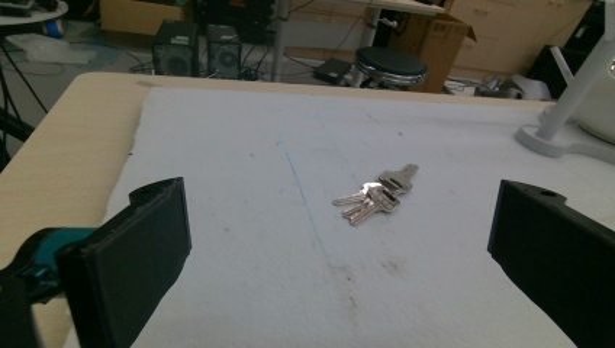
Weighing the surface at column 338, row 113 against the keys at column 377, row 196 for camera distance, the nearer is the keys at column 377, row 196.
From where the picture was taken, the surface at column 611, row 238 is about 61 millimetres away.
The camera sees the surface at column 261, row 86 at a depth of 438 millimetres.
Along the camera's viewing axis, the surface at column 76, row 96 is 335 millimetres out.
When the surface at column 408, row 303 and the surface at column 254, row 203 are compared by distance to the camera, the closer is the surface at column 408, row 303.
